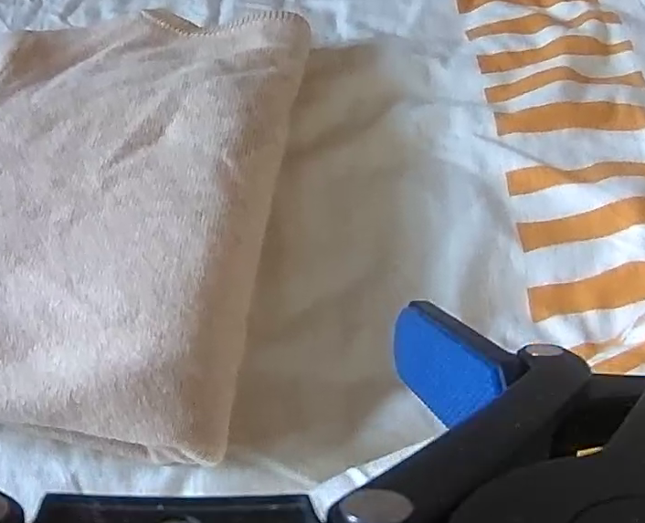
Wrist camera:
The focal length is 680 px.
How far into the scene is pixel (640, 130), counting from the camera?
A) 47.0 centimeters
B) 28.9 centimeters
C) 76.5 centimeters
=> B
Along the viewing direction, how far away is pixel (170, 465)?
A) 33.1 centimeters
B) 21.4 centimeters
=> B
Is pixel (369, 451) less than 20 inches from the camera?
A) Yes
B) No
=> A
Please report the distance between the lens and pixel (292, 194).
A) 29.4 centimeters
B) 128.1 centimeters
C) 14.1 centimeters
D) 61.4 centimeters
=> A
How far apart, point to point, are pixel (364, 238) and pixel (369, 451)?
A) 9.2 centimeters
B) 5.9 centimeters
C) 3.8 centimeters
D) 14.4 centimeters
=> A
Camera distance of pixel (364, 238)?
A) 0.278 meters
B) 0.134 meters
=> A
